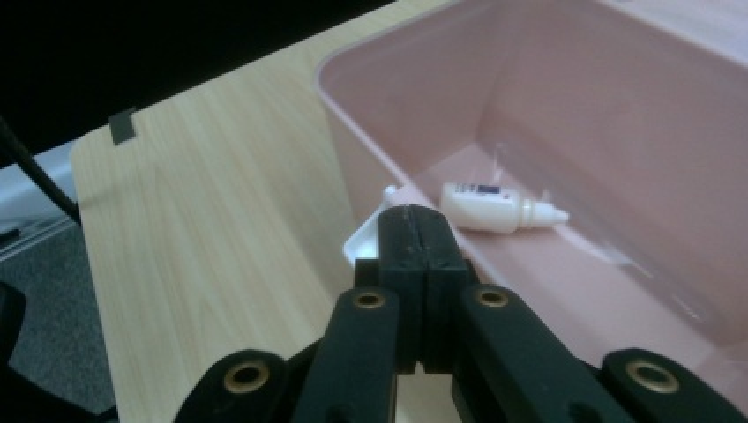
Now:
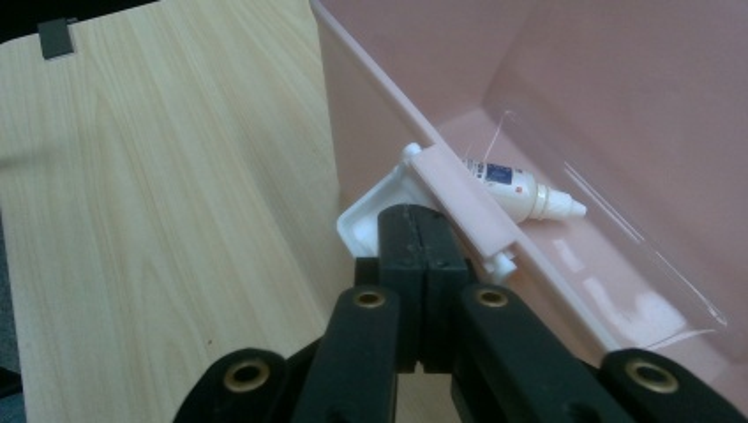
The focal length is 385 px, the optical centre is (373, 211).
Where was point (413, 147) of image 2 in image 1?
[390, 188]
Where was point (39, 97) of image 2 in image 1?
[112, 176]
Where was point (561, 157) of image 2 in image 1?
[548, 178]
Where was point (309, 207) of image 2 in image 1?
[331, 243]
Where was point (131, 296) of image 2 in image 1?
[192, 330]
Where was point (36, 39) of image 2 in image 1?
[107, 129]
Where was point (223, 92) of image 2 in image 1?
[254, 154]
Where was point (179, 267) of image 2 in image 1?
[228, 302]
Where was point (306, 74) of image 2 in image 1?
[321, 132]
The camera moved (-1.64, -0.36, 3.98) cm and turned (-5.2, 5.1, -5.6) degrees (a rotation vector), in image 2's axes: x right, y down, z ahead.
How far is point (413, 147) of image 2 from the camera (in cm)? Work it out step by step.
Match in image 1: (390, 188)
Lens distortion: small
Corrected for the turn = (390, 188) rotated by (5.2, -5.1, 5.6) degrees = (360, 153)
Shift in x = 360 - 413 = -53 px
Pixels from centre = 360 - 373 = -13 px
Depth = (focal length * move right - pixels from centre * move ahead) / shift = (385 * (-1.64) - (-13) * 3.98) / (-53) = (-631.4 - (-51.74)) / (-53) = -579.66 / (-53) = 10.9 cm
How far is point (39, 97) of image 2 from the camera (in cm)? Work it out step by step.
Match in image 1: (112, 176)
Lens distortion: small
Corrected for the turn = (112, 176) rotated by (5.2, -5.1, 5.6) degrees = (61, 107)
Shift in x = 61 - 39 = 22 px
Pixels from centre = 61 - 373 = -312 px
Depth = (focal length * move right - pixels from centre * move ahead) / shift = (385 * (-1.64) - (-312) * 3.98) / 22 = (-631.4 - (-1241.76)) / 22 = 610.36 / 22 = 27.7 cm
